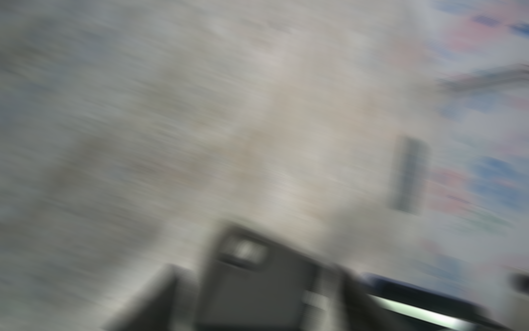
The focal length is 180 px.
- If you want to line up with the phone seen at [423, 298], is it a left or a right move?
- Right
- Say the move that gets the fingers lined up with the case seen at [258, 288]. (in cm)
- 0.0 centimeters right, 7.2 centimeters down
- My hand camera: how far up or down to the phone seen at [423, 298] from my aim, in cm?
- 10.9 centimeters down
